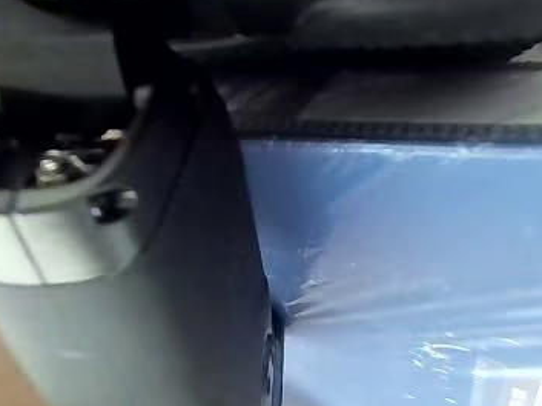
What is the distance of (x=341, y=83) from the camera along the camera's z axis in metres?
0.071

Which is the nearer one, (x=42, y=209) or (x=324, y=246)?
(x=42, y=209)

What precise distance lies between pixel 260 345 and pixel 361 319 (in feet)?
0.062

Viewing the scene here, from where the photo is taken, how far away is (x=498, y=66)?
6.3cm

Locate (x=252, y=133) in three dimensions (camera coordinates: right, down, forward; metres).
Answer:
(-0.003, -0.010, 0.068)

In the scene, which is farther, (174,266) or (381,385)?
(381,385)

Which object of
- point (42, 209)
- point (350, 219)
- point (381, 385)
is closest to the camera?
point (42, 209)

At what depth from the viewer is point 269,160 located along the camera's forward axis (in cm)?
6.9

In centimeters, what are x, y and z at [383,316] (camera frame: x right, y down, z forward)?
(2.0, 2.0, 8.0)

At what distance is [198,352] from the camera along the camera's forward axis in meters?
0.063

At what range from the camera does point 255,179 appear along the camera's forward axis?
72 millimetres

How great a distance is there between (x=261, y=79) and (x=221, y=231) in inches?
1.15

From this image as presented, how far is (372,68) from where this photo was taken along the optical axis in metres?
0.072

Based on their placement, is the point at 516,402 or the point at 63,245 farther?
the point at 516,402

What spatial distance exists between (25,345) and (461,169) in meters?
0.058

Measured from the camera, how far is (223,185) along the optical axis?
0.062 m

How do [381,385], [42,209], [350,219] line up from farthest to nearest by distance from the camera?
[381,385], [350,219], [42,209]

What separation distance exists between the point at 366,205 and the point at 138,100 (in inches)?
1.30

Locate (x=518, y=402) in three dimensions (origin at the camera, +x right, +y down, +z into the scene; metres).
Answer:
(0.043, 0.035, 0.077)

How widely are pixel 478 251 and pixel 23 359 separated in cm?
6.2

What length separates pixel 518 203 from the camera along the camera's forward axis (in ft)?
0.178

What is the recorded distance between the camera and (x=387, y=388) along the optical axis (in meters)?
0.093
